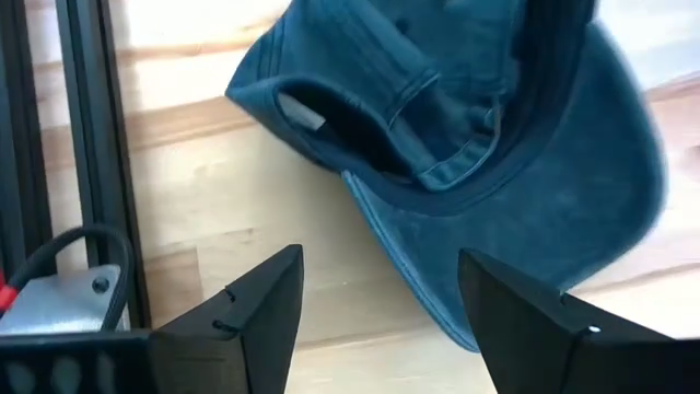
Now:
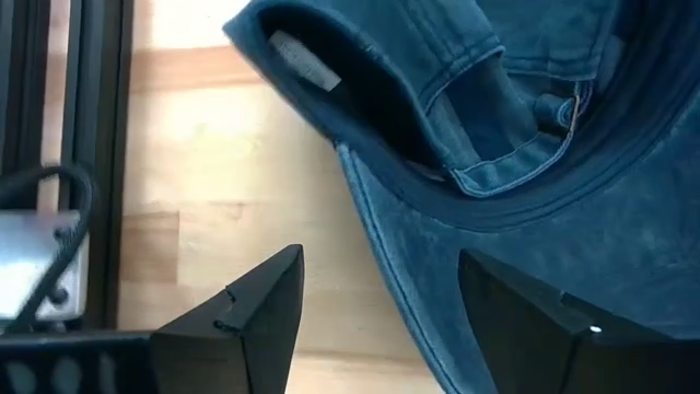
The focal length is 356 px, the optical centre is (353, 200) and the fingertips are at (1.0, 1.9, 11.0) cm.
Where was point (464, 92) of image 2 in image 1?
[414, 112]
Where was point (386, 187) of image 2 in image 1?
[378, 196]
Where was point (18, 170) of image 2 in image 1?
[45, 239]
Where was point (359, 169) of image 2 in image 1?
[360, 186]
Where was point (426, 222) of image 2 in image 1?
[409, 216]
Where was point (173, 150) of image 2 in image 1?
[178, 196]
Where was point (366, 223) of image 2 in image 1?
[372, 226]
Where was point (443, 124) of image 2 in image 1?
[403, 139]
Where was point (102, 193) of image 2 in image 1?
[125, 244]
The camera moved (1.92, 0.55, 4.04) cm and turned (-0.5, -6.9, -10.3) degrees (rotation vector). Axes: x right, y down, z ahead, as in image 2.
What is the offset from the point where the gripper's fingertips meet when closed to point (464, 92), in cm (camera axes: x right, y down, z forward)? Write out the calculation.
Same point in image 1: (414, 112)
Lens distortion: small
Without the rotation = (414, 112) rotated by (0.5, 6.9, 10.3) degrees = (475, 123)
Shift in y = 123 - 92 = 31 px
Pixels from centre = 123 - 200 = -77 px
Depth = (focal length * move down - pixels from centre * move ahead) / shift = (356 * 0.55 - (-77) * 4.04) / 31 = (195.8 - (-311.08)) / 31 = 506.88 / 31 = 16.4 cm
Right of the camera = (x - centre x) * depth / focal length = (464 - 353) * 16.4 / 356 = 5.1 cm
Down from the camera = (y - centre y) * depth / focal length = (92 - 200) * 16.4 / 356 = -5.0 cm
From the fingertips = (right, down, depth) - fingertips = (5.1, -5.0, 16.4) - (1.0, 1.9, 11.0) = (4.1, -6.9, 5.4) cm
If I closed now, would that point be between the fingertips? no
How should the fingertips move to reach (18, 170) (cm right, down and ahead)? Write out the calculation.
Same point in image 1: (45, 239)
Lens distortion: small
Without the rotation = (45, 239) rotated by (0.5, 6.9, 10.3) degrees = (112, 185)
Shift in x = 112 - 18 = 94 px
Pixels from centre = 112 - 353 = -241 px
Depth = (focal length * move right - pixels from centre * move ahead) / shift = (356 * 1.92 - (-241) * 4.04) / 94 = (683.52 - (-973.64)) / 94 = 1657.16 / 94 = 17.6 cm
Right of the camera: about -16.8 cm
Down from the camera: about -1.5 cm
From the fingertips = (right, down, depth) - fingertips = (-16.8, -1.5, 17.6) - (1.0, 1.9, 11.0) = (-17.8, -3.4, 6.6) cm
If I closed now, would that point be between the fingertips? no
